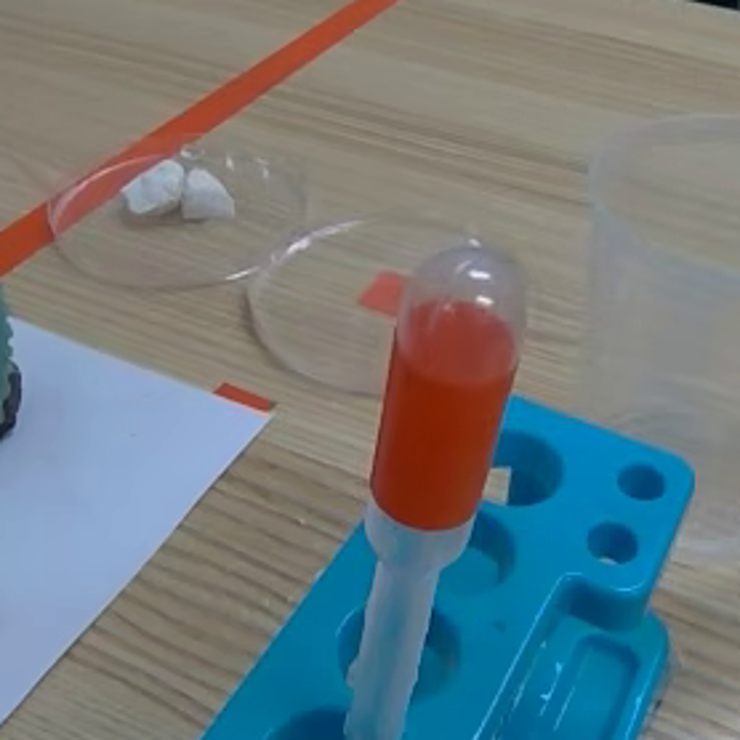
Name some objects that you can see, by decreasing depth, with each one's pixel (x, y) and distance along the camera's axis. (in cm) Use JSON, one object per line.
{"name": "white chunk", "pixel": [203, 198], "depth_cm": 37.6}
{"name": "white chunk", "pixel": [158, 190], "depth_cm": 37.3}
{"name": "clear petri dish", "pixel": [91, 230], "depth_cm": 37.1}
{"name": "clear petri dish", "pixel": [323, 307], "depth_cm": 34.3}

